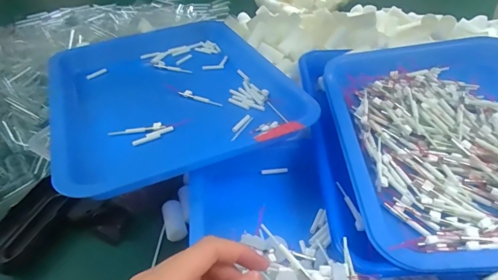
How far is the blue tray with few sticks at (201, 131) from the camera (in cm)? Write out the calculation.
Endpoints: (51, 174), (320, 108)
Real span ~ 34.8 cm
Span in pixels = sqrt((320 - 51)**2 + (174 - 108)**2) = 277 px
Focal length ~ 360 px
Distance from the camera = focal length * real span / span in pixels = 360 * 34.8 / 277 = 45.2 cm
